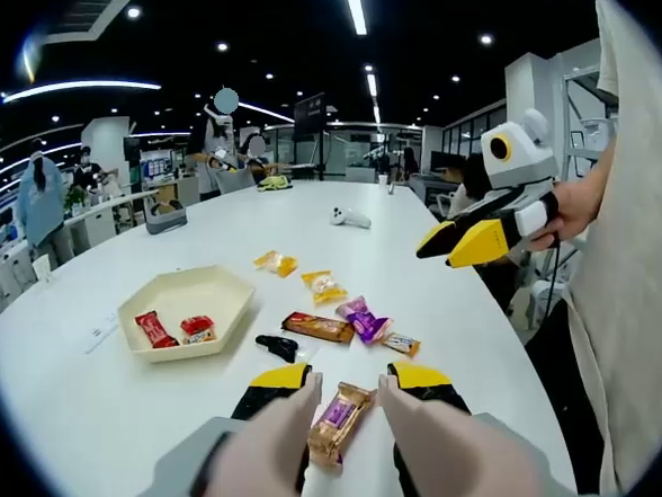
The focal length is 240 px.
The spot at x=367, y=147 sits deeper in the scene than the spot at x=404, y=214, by 15 feet.
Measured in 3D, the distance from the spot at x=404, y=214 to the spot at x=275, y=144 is 19 feet.
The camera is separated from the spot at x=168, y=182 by 12 feet.
